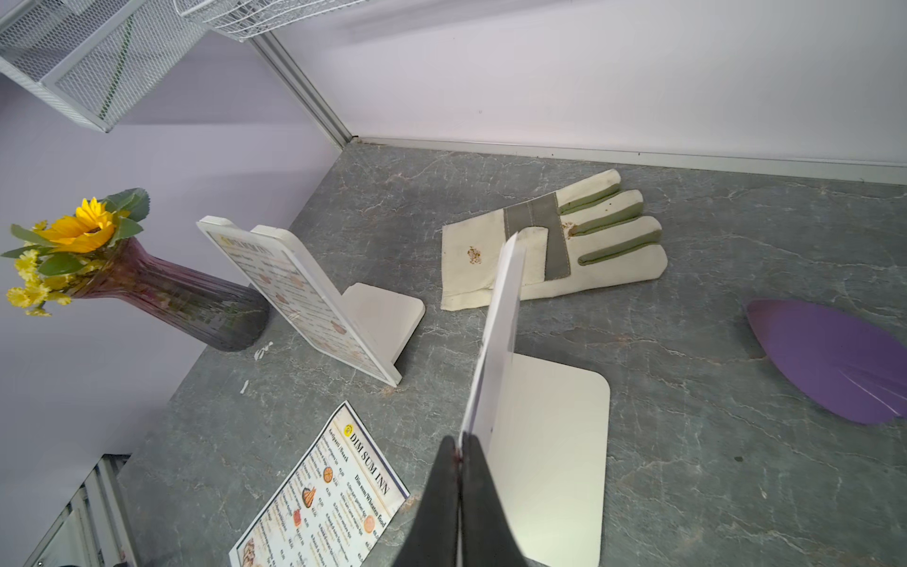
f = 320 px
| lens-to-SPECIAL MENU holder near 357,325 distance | 0.31 metres |
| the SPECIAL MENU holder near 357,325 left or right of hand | left |
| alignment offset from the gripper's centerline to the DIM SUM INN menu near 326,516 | 0.14 metres to the left, 0.29 metres down |
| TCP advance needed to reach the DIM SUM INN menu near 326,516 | 0.14 metres |
